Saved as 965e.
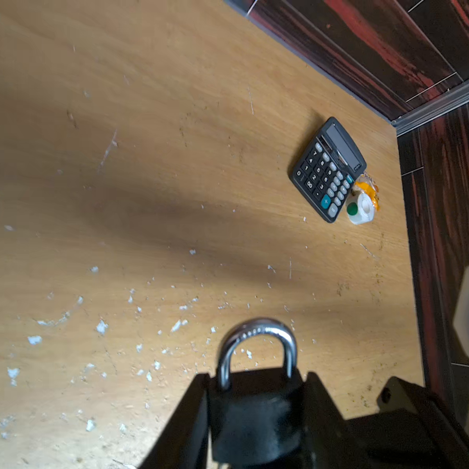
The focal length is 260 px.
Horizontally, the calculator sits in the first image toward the right.
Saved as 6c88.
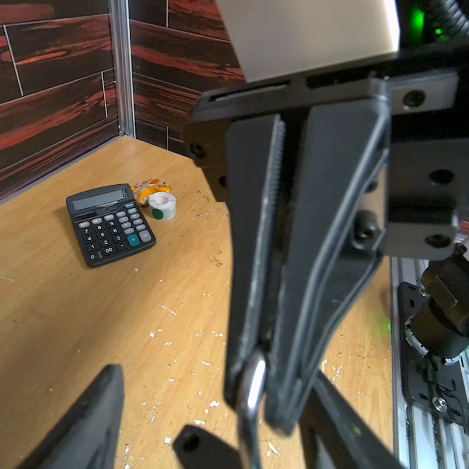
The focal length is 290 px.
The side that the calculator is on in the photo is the left.
